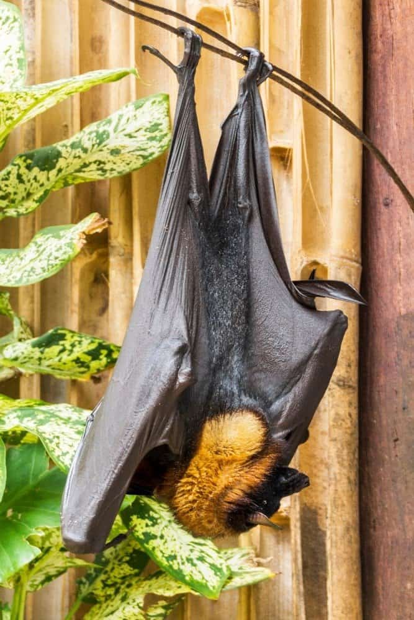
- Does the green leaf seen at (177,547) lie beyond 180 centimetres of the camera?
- No.
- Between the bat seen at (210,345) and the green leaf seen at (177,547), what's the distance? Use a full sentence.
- As the crow flies, the bat seen at (210,345) to the green leaf seen at (177,547) is 17.3 centimetres.
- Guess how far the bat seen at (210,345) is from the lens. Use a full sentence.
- The distance between the lens and the bat seen at (210,345) is 93.1 centimetres.
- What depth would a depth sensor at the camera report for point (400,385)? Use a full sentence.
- Point (400,385) has a depth from the camera of 103.1 centimetres.
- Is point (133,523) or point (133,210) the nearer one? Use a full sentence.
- Between point (133,523) and point (133,210), the one more in the foreground is point (133,523).
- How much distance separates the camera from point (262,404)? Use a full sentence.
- Seen from the camera, point (262,404) lies at a depth of 93.6 centimetres.
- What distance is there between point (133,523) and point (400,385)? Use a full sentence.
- A string stretched from point (133,523) to point (400,385) would measure 25.6 centimetres.
